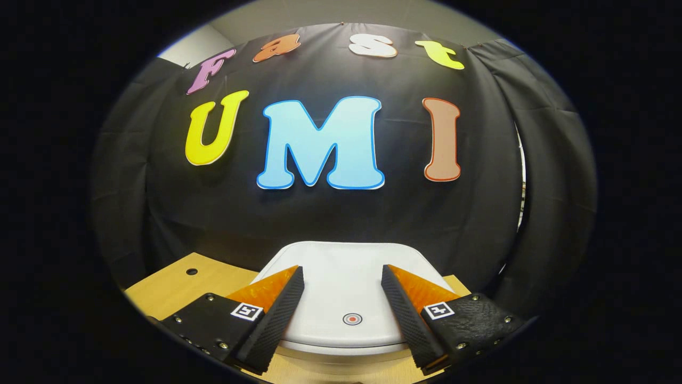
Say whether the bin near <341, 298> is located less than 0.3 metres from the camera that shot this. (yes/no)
yes
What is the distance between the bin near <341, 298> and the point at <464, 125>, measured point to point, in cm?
roughly 62.0 centimetres
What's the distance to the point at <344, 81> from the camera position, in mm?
roughly 391 millimetres
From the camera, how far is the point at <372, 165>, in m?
roughly 0.403 metres
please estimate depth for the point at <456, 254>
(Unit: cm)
roughly 50.0 centimetres
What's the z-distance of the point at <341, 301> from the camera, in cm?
roughly 12.8 centimetres
